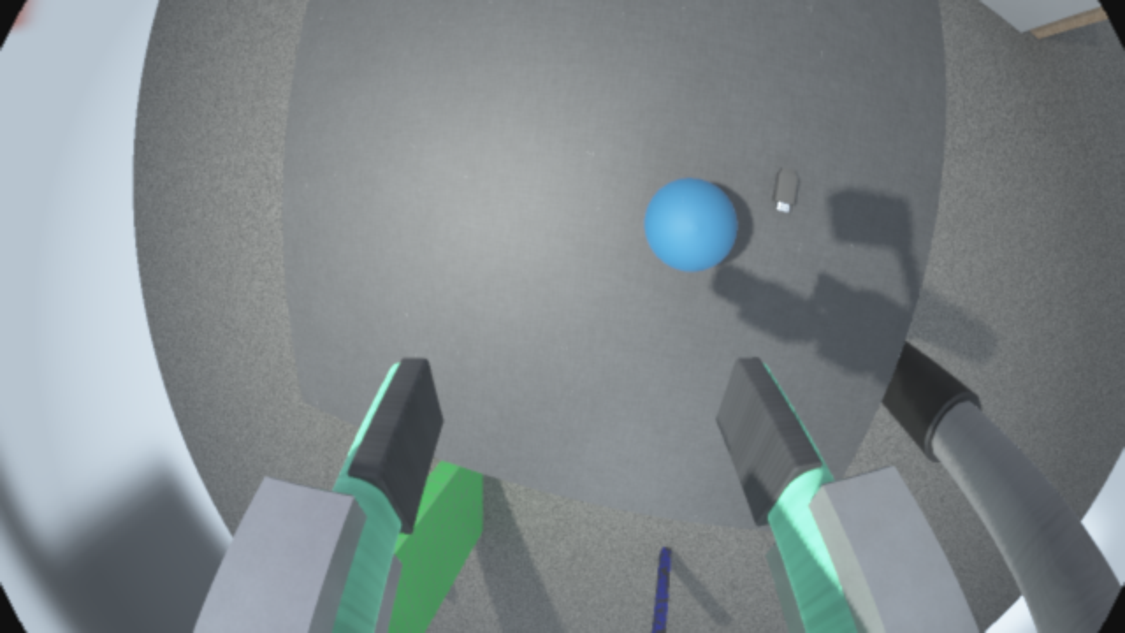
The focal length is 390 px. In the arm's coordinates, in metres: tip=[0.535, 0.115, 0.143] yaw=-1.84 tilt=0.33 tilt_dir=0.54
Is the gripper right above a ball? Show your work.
Ball: pixel (689, 224)
Where the gripper would land: (634, 261)
Gap right in the image ≈ 0.037 m
Gap up in the image ≈ 0.037 m
Image right, in the arm's axes = (cos(yaw), sin(yaw)) = (cos(-1.84), sin(-1.84)) = (-0.266, -0.964)
Image up, in the arm's axes = (-sin(yaw), cos(yaw)) = (0.964, -0.266)
Move = gap right * image right + gap up * image up = 0.037 * (-0.266, -0.964) + 0.037 * (0.964, -0.266) = (0.026, -0.046) m
Target = tip + move = (0.535, 0.115) + (0.026, -0.046) = (0.561, 0.069) m
Distance to move = sqrt(0.026^2 + (-0.046)^2) = 0.053 m
Lined up (within 0.02 m)? 0.053 >= 0.02, so no
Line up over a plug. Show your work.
Plug: pixel (784, 189)
Where the gripper would land: (634, 261)
Gap right in the image ≈ 0.117 m
Gap up in the image ≈ 0.069 m
Image right, in the arm's axes = (cos(yaw), sin(yaw)) = (cos(-1.84), sin(-1.84)) = (-0.266, -0.964)
Image up, in the arm's axes = (-sin(yaw), cos(yaw)) = (0.964, -0.266)
Move = gap right * image right + gap up * image up = 0.117 * (-0.266, -0.964) + 0.069 * (0.964, -0.266) = (0.035, -0.131) m
Target = tip + move = (0.535, 0.115) + (0.035, -0.131) = (0.570, -0.016) m
Distance to move = sqrt(0.035^2 + (-0.131)^2) = 0.136 m
Lined up before the move (within 0.02 m)? 0.136 >= 0.02, so no
